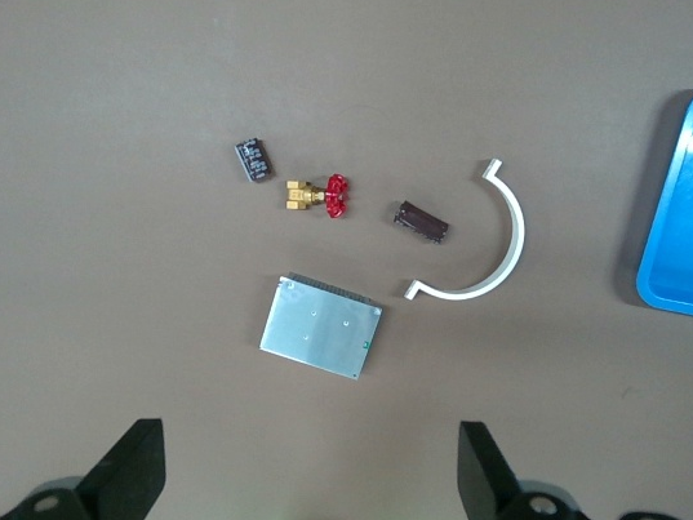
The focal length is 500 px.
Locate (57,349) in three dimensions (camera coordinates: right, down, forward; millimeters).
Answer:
(-396, 122, 677)

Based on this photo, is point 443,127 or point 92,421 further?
point 92,421

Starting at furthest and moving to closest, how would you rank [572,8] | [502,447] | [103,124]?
[502,447] > [103,124] > [572,8]

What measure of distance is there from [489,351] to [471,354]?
24 millimetres

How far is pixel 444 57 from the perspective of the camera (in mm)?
592

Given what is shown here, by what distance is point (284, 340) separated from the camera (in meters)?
0.62

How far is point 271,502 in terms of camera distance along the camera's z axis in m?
0.71

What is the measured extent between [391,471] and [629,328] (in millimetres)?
367

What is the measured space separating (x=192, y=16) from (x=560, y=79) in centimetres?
44.5

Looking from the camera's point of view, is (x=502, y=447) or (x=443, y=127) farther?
(x=502, y=447)

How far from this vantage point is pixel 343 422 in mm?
679

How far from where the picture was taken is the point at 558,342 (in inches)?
25.50

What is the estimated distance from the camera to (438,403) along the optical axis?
669 mm

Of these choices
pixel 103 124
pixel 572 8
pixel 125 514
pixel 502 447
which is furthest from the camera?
pixel 502 447

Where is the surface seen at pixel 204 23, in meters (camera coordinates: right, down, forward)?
(-0.170, -0.283, 0.595)

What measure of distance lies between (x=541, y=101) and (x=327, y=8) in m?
0.28

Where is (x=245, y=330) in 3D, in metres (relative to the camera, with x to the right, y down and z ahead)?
(-0.133, 0.094, 0.662)

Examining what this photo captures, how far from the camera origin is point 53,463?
2.328ft

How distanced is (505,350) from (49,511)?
61.6 centimetres

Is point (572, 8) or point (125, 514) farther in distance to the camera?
point (572, 8)

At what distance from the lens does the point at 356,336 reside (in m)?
0.62

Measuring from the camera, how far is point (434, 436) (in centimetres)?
67.8

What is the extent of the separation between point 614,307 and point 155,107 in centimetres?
63.1
